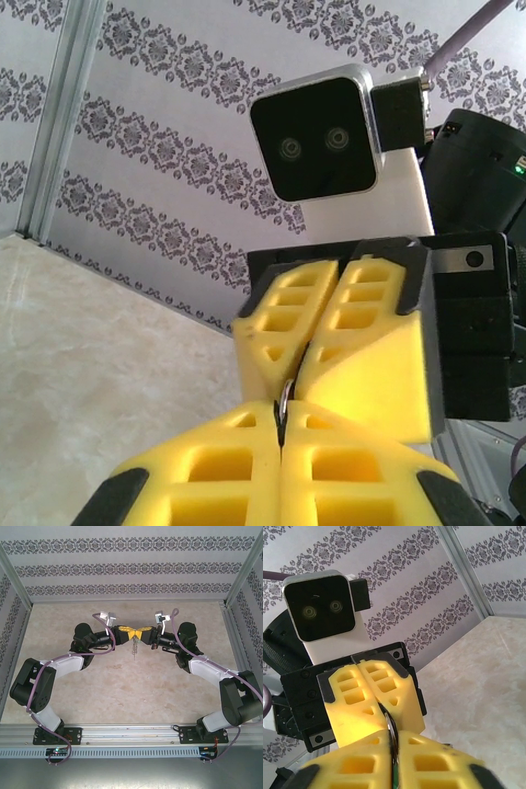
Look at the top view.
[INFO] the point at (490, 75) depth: 580 millimetres
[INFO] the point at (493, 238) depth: 151 millimetres
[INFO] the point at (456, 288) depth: 157 millimetres
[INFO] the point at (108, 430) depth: 417 millimetres
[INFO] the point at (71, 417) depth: 413 millimetres
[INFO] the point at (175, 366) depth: 545 millimetres
